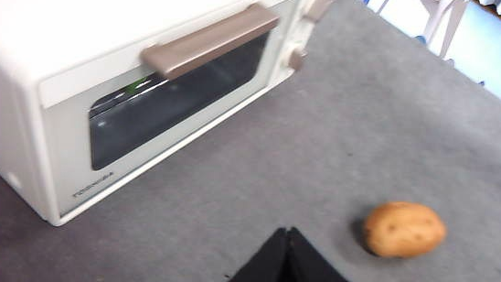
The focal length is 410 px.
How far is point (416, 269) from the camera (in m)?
0.49
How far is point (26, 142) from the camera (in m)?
0.28
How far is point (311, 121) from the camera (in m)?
0.59
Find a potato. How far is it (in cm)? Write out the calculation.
Pixel: (405, 229)
Endpoints: (362, 229), (446, 229)
Size in pixels = 446 − 362 = 84 px
Physical size ≈ 9.5 cm
Distance from the camera = focal length × physical size / size in pixels = 410 × 9.5 / 84 = 46.4 cm
